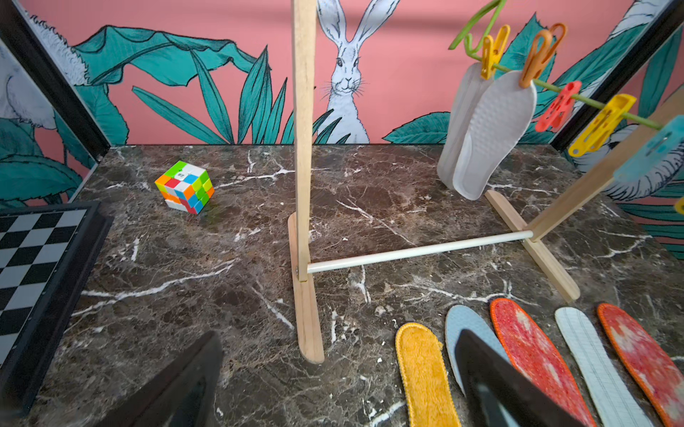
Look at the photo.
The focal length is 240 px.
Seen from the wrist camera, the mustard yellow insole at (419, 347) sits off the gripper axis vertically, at 8 inches down.
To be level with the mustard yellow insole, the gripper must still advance 5 inches.
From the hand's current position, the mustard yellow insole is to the right.
